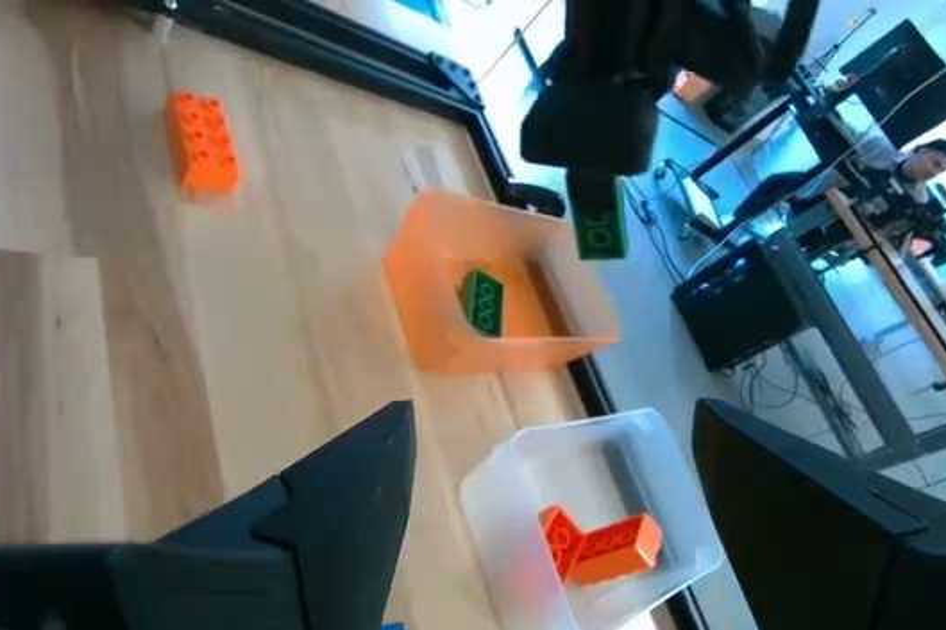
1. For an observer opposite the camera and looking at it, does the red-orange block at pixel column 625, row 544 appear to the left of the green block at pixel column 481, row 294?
yes
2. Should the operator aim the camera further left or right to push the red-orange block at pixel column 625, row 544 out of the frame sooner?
left
